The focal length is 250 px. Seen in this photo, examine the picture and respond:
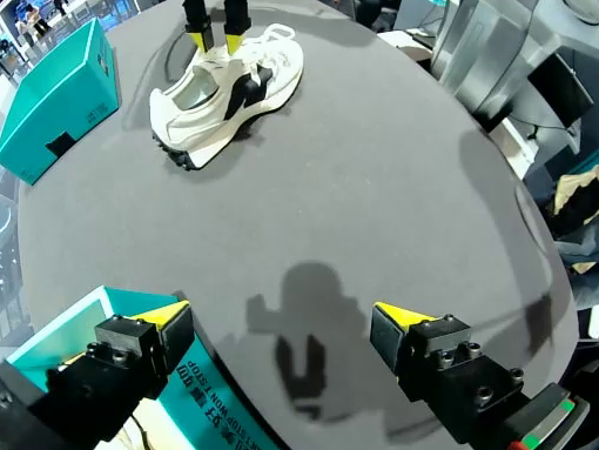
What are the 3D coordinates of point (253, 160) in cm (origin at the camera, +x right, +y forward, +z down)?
(-6.5, 33.6, -9.0)

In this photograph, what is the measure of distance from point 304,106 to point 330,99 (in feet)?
0.157

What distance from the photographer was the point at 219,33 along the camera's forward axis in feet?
1.446

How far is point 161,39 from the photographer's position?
1.462 feet

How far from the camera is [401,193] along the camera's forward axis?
0.329m

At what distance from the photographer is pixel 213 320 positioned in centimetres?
27.1

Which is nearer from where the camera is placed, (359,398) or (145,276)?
(359,398)

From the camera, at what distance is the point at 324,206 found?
1.049 ft

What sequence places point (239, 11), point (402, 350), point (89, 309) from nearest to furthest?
point (402, 350) → point (89, 309) → point (239, 11)

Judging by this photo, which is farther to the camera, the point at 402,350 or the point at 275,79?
the point at 275,79

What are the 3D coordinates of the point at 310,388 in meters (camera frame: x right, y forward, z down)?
(0.014, 0.251, 0.195)

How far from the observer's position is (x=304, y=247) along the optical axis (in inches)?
11.93

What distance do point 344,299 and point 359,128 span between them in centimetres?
25.2

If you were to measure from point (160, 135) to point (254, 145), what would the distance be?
13.7cm

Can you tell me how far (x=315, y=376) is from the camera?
256 millimetres

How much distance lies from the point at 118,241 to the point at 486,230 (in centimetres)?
56.6

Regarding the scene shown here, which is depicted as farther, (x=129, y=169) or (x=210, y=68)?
(x=129, y=169)

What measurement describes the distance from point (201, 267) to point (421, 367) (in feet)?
0.907

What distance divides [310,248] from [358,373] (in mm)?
169

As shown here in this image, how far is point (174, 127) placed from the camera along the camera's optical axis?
0.266m

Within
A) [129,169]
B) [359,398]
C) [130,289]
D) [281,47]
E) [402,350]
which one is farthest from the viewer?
[281,47]

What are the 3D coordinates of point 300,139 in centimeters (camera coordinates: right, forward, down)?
(0.1, 34.9, -12.5)

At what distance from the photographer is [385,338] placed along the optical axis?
0.094 metres
